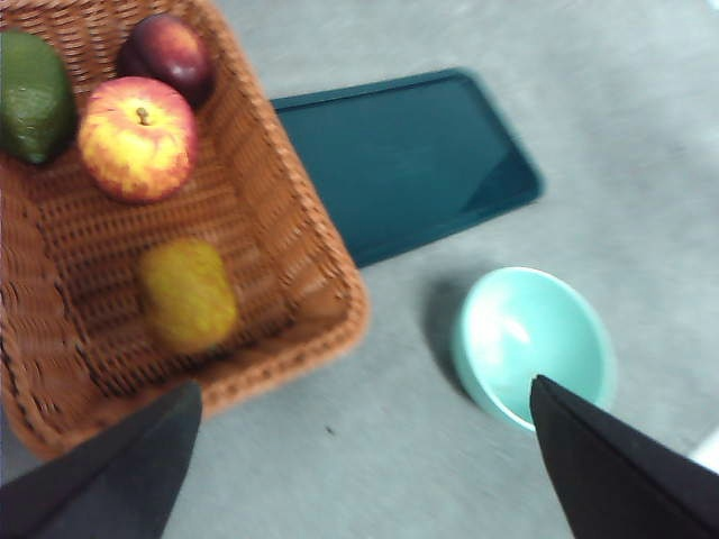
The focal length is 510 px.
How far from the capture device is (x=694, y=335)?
1.640 ft

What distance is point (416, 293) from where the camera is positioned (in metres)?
0.412

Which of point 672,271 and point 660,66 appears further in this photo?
point 660,66

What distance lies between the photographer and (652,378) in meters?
0.460

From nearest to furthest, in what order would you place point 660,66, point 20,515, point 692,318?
point 20,515 → point 692,318 → point 660,66

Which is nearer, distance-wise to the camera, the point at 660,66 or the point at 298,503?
the point at 298,503

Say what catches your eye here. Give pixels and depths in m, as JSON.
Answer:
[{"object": "teal bowl", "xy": [533, 341], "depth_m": 0.427}, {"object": "plate", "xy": [404, 157], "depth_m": 0.460}, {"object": "wicker basket", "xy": [302, 243], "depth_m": 0.343}, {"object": "dark plum", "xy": [169, 54], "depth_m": 0.335}, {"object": "yellow-brown fruit", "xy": [188, 293], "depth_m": 0.292}, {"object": "green fruit", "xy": [33, 96], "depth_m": 0.303}]

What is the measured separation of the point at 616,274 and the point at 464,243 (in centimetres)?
16.5

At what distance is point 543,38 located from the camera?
0.616m

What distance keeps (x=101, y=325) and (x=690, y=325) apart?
0.515m

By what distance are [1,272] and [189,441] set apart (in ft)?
0.706

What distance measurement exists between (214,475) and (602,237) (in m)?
0.414

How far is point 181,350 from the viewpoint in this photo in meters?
0.301

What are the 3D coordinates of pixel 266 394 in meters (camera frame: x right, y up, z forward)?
(-0.067, -0.083, 0.340)

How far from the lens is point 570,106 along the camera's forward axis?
0.579m

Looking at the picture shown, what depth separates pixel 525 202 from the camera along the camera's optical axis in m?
0.486

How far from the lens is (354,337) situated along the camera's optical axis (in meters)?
0.311

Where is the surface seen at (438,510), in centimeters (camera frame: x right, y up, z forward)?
(4.8, -16.3, 34.8)
